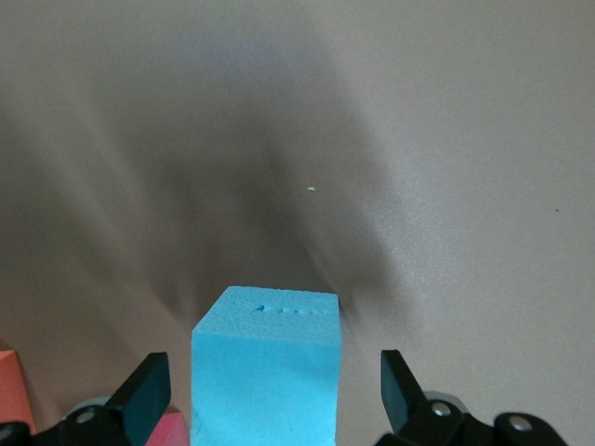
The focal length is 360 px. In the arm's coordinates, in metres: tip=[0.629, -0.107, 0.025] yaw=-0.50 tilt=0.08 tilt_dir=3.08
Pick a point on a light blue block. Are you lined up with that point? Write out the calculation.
Light blue block: at (264, 367)
Where the gripper would land: (276, 355)
Offset right in the picture: about 0.001 m
Offset up in the picture: about 0.013 m, ignoring height (the point only appears below the landing spot because of the viewpoint)
Picture right, in the arm's axes = (cos(yaw), sin(yaw)) = (cos(-0.50), sin(-0.50)) = (0.878, -0.479)
Picture up, in the arm's axes = (-sin(yaw), cos(yaw)) = (0.479, 0.878)
Move = offset right * picture right + offset up * picture up = 0.001 * (0.878, -0.479) + 0.013 * (0.479, 0.878) = (0.007, 0.011) m
Target = tip + move = (0.629, -0.107) + (0.007, 0.011) = (0.636, -0.096) m
Length of the move = sqrt(0.007^2 + 0.011^2) = 0.013 m
Lined up (within 0.02 m)? 0.013 < 0.02, so yes
